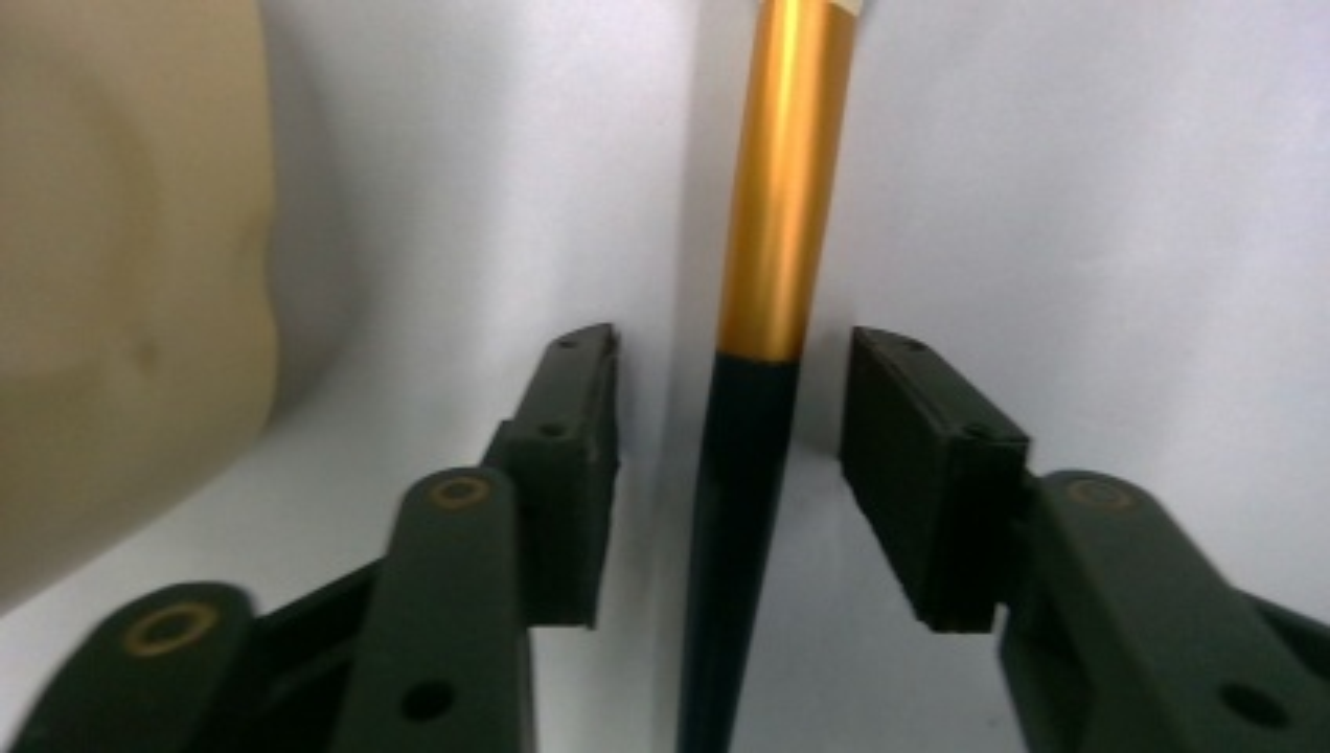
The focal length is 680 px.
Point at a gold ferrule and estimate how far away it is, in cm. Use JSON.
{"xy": [779, 240], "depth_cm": 9.1}
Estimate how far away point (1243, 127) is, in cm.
9.8
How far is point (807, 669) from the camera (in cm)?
11.8
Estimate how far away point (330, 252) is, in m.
0.10
